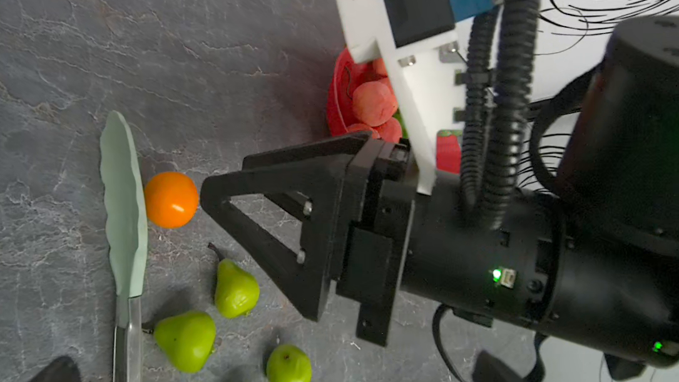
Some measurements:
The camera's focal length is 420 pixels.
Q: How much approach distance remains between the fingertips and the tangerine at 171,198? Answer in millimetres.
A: roughly 140 mm
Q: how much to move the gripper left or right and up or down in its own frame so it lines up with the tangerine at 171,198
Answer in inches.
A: 2.4 in left, 2.2 in down
